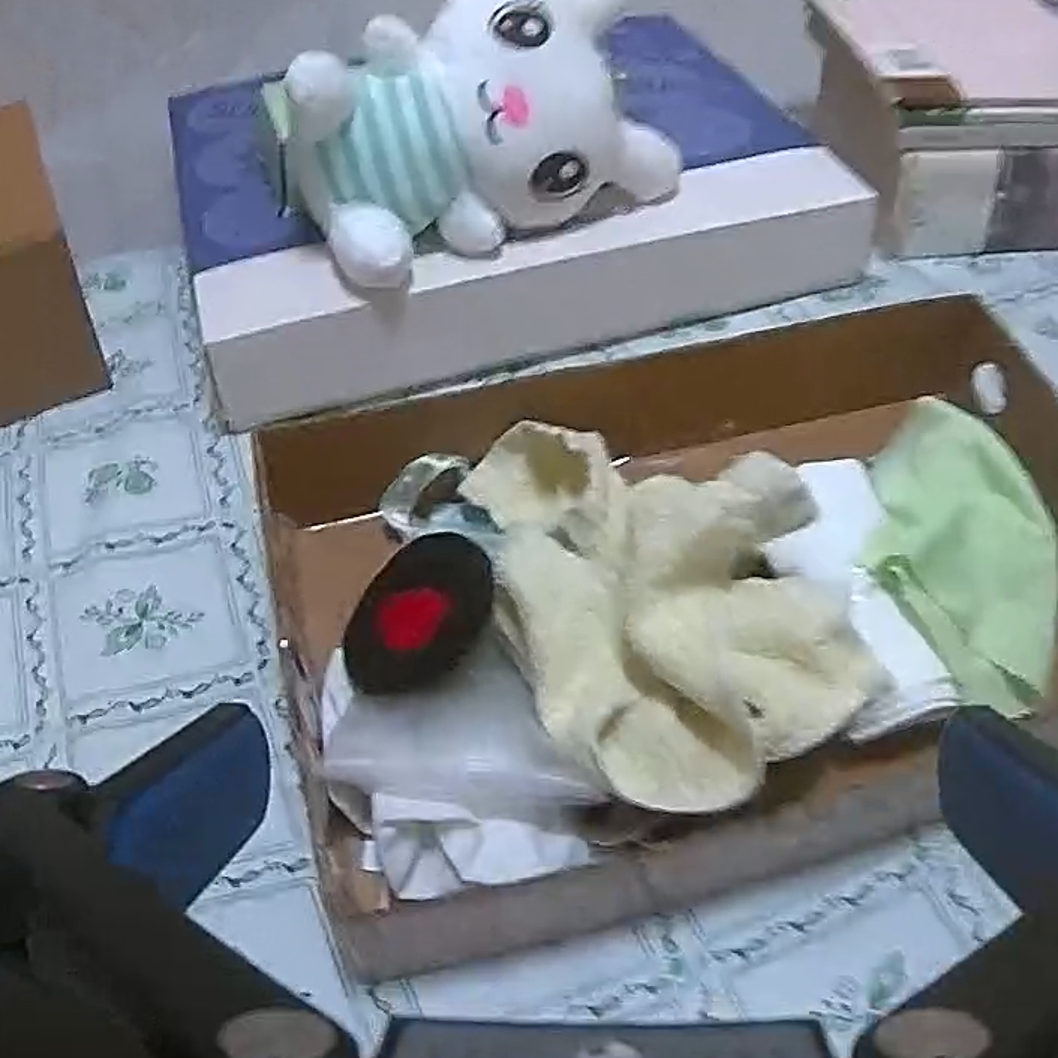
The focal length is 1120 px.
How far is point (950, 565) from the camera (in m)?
0.420
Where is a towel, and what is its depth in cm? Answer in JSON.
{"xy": [823, 549], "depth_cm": 40.2}
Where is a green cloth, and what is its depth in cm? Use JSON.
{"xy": [964, 549], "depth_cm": 42.5}
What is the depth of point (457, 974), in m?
0.344
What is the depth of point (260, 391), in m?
0.511
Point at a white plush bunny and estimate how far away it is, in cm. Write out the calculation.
Position in the image: (481, 131)
Edges: (289, 186), (611, 77)
Size in pixels = sqrt((611 - 289)^2 + (186 - 77)^2) = 340 px
Actual size: about 16.2 cm
Distance = focal length * actual size / size in pixels = 1120 * 16.2 / 340 = 53.4 cm
